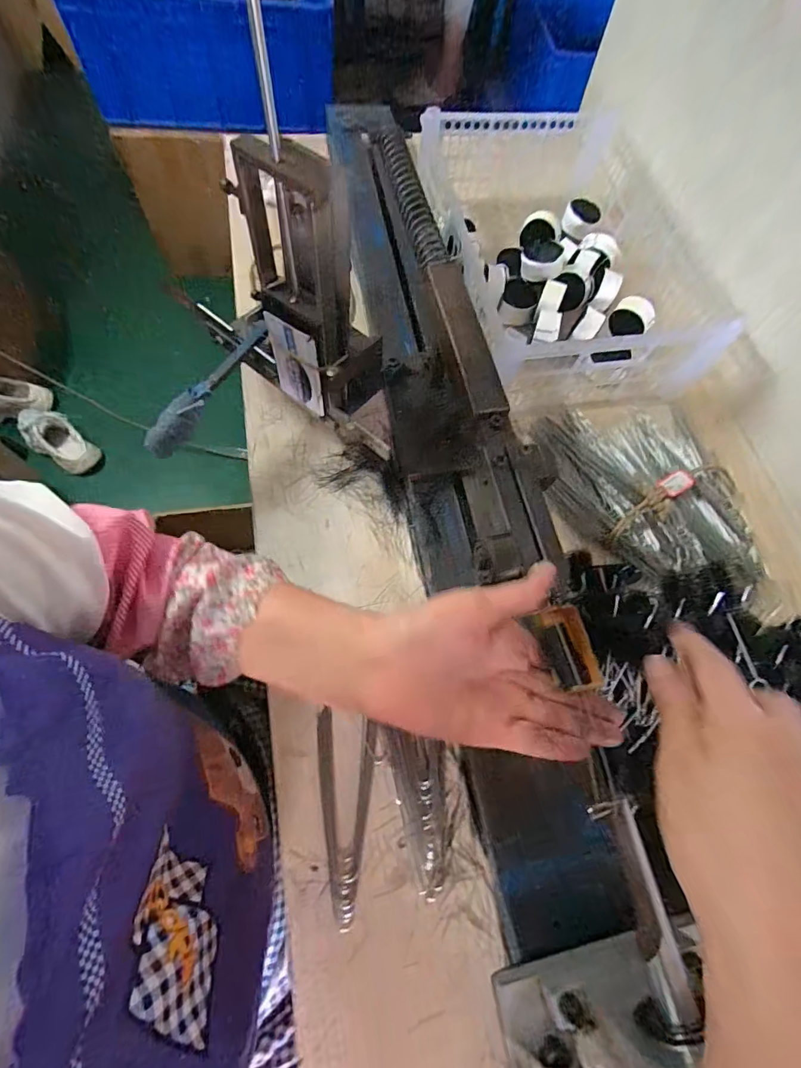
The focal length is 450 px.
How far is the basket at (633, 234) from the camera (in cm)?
56.8
